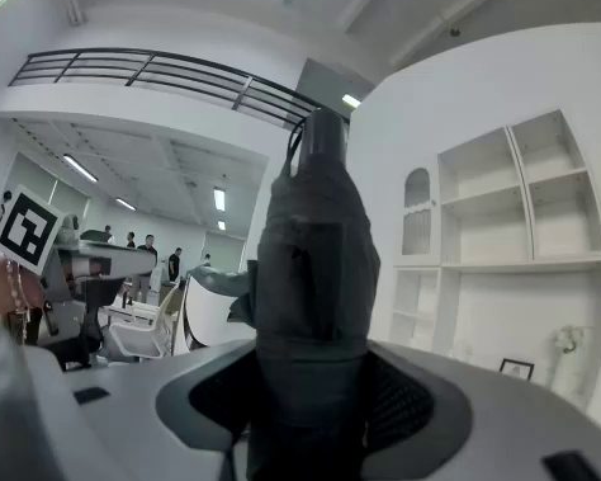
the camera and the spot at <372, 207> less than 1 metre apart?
No.
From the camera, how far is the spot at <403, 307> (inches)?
Maybe 39.6 inches.
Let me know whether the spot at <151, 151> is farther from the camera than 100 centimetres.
Yes.
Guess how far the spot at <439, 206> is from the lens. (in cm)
Roughly 82.8 centimetres.
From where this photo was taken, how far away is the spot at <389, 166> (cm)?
About 160.7 centimetres.
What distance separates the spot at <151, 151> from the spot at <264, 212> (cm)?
approx 223.2 centimetres
